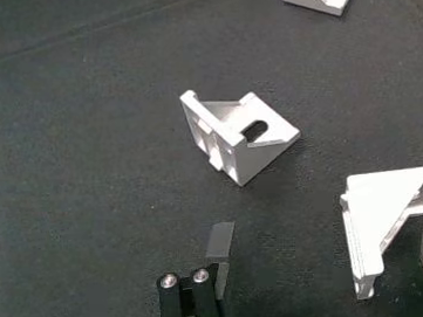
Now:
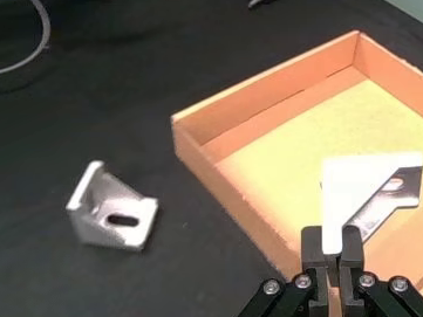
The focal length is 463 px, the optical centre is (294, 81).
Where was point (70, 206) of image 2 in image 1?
out of view
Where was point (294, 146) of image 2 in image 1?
out of view
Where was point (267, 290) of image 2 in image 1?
on the gripper
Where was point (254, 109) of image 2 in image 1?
out of view
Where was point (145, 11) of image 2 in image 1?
out of view
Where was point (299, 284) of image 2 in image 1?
on the gripper
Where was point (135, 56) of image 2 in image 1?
out of view
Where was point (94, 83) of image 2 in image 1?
out of view
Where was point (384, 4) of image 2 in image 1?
out of view
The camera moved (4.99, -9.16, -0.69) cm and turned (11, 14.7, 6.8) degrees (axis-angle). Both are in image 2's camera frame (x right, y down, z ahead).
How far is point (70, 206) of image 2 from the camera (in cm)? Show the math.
In image 1: out of view, so can't triangulate
Estimated depth ≈ 26.4 cm
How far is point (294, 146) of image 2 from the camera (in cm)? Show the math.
In image 1: out of view, so can't triangulate
Estimated depth ≈ 37.3 cm
